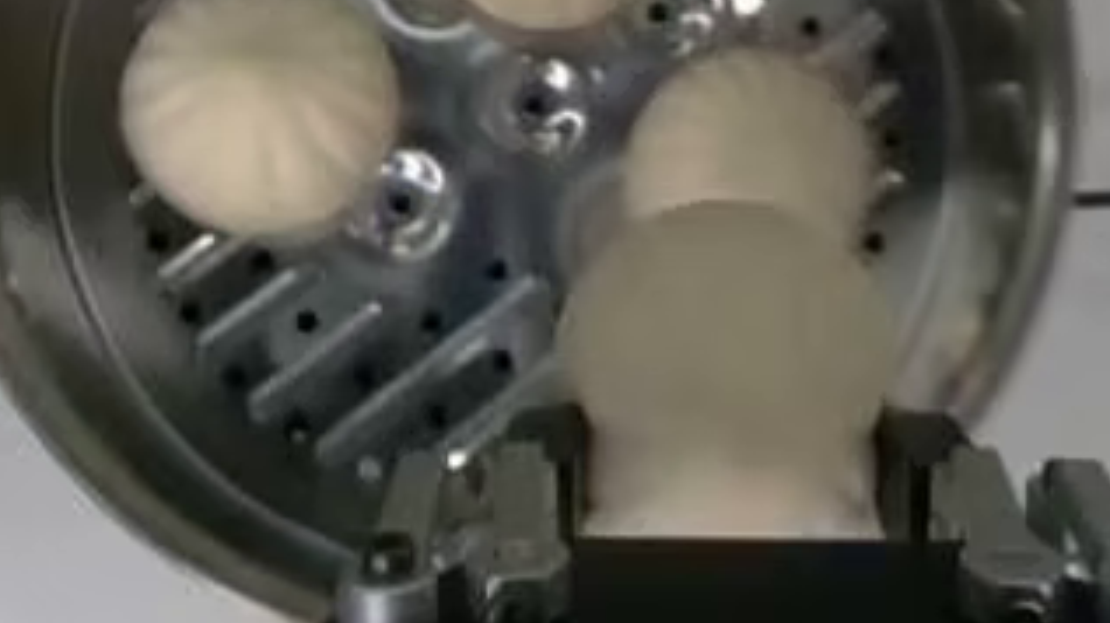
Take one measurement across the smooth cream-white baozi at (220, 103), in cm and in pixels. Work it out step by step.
True size: about 7.3 cm
Edge pixels: (120, 103), (397, 103)
Size in pixels = 397 - 120 = 277 px
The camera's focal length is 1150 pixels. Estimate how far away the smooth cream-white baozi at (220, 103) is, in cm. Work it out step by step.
Distance from the camera = focal length * true size / size in pixels = 1150 * 7.3 / 277 = 30.3 cm
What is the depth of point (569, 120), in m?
0.368
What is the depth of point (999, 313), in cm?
30.2
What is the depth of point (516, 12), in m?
0.354
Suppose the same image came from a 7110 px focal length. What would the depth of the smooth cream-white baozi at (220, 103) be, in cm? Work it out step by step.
Distance from the camera = focal length * true size / size in pixels = 7110 * 7.3 / 277 = 187.4 cm
